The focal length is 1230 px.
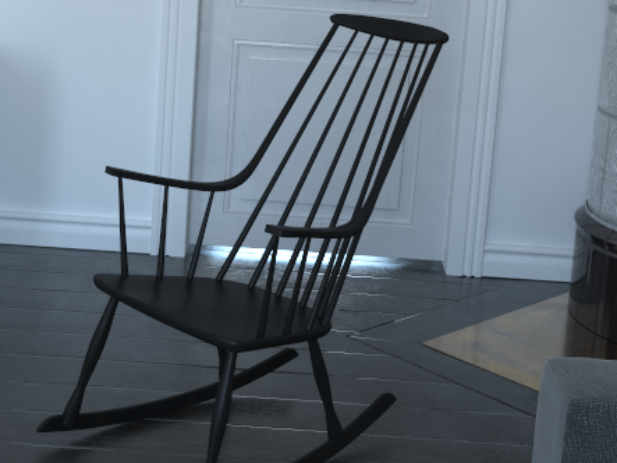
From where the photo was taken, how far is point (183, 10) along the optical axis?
411 cm

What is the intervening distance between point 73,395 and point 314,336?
1.98 ft

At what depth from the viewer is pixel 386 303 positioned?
160 inches

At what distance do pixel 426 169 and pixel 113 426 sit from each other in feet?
5.61

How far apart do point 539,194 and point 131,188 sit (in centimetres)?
143

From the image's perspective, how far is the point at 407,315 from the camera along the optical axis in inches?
156

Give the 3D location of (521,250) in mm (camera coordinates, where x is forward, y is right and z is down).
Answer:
(4370, 745, 61)

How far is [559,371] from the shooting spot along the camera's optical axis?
7.70ft

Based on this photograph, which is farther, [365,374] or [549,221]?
[549,221]

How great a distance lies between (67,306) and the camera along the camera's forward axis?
3.82 m

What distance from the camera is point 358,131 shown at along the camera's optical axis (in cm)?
432

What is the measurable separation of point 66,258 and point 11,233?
244 millimetres

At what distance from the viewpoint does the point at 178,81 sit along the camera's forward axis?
13.7 feet

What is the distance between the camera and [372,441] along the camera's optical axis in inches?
122

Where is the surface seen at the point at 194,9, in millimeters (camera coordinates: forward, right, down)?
(4109, -389, -753)

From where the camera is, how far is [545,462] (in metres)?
2.36

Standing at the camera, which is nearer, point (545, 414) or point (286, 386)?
point (545, 414)

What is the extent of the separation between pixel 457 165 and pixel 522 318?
0.59 metres

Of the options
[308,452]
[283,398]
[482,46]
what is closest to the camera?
[308,452]

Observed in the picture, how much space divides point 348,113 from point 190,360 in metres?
1.21

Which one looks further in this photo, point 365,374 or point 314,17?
point 314,17

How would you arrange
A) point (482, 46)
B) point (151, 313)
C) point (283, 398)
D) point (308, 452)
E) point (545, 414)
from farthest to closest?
point (482, 46) → point (283, 398) → point (308, 452) → point (151, 313) → point (545, 414)

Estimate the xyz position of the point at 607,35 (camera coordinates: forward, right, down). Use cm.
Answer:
(384, 94, -61)
